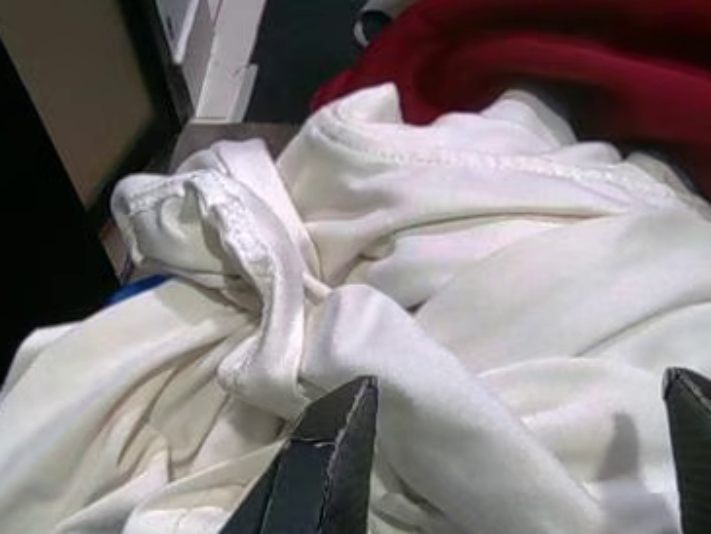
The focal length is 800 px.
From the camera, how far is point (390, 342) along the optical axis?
5.22 inches

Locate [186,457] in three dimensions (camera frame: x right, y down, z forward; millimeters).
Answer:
(-38, 43, 181)

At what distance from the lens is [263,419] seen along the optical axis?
173 mm

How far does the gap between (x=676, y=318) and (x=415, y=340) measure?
53mm

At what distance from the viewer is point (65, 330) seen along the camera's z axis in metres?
0.21

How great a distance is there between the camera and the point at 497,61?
0.19m

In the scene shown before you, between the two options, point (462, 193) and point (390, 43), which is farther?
point (390, 43)

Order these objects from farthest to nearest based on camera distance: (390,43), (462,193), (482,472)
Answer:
(390,43)
(462,193)
(482,472)

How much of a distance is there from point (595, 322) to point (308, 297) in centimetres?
6.1

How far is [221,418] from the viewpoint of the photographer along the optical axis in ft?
0.58

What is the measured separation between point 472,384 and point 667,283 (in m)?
0.05

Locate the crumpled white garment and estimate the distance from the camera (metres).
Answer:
(571, 480), 0.121 metres

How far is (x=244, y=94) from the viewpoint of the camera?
116.8 centimetres

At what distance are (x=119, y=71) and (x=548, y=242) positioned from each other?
92.7cm

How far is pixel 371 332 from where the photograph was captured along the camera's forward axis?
0.442 ft

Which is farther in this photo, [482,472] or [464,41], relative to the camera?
[464,41]

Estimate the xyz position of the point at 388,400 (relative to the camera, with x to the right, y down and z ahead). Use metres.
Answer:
(0.005, 0.022, 0.129)

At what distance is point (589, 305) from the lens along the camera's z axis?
5.75 inches
